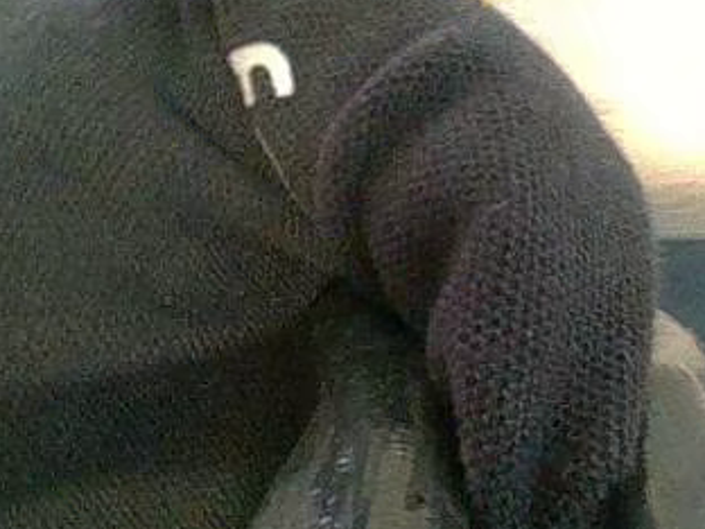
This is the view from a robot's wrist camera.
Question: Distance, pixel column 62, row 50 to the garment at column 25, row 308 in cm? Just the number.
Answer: 2.7

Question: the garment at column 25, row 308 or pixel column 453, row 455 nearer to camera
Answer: pixel column 453, row 455

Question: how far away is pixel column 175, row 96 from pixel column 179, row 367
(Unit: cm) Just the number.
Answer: 2.8

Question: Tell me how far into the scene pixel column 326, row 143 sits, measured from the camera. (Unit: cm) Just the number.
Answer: 7.7

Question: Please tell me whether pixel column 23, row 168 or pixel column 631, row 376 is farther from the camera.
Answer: pixel column 23, row 168

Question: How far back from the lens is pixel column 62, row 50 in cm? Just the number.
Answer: 9.6

